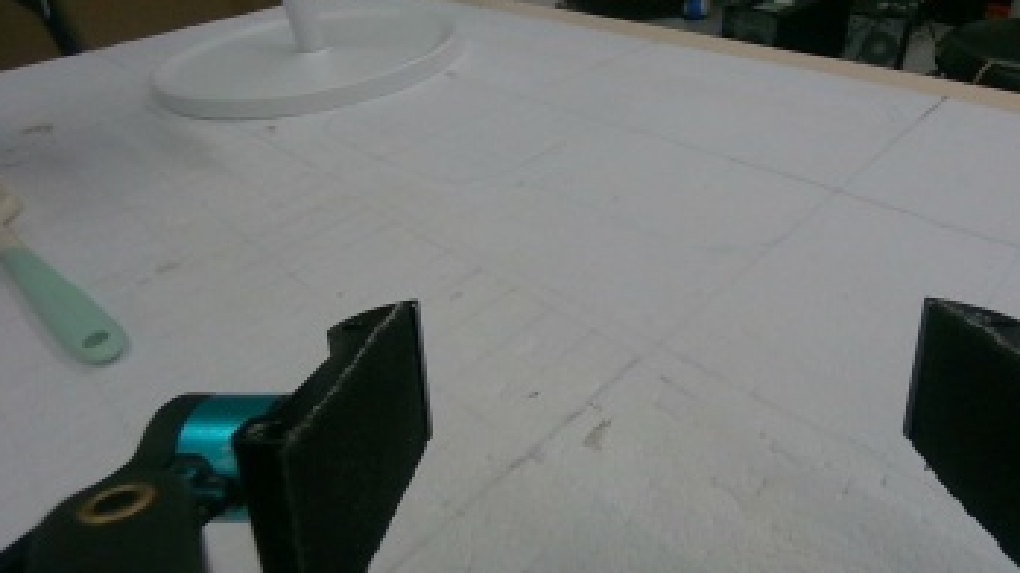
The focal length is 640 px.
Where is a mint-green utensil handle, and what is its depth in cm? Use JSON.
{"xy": [83, 328], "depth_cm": 22.7}
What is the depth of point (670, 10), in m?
2.51
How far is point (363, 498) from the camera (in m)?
0.08
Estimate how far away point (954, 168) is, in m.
0.28
